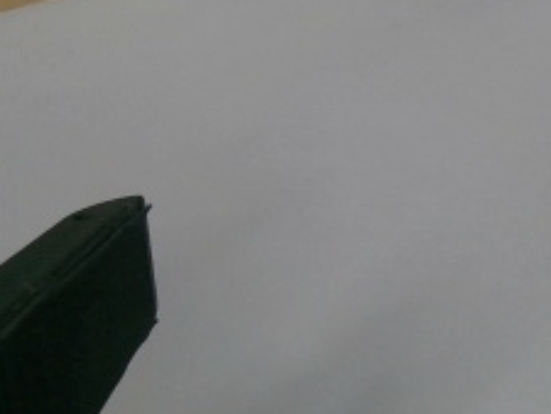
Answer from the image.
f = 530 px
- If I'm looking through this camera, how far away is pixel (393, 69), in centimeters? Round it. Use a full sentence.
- The camera is separated from pixel (393, 69) by 30 cm.
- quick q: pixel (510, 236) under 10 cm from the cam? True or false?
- false
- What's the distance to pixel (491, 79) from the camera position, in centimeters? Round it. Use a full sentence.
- Pixel (491, 79) sits 29 cm from the camera.
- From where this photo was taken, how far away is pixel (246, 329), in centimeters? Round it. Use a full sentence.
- The estimated depth of pixel (246, 329) from the camera is 19 cm.
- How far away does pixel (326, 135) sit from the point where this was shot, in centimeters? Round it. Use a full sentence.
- Judging by eye, pixel (326, 135) is 26 cm from the camera.
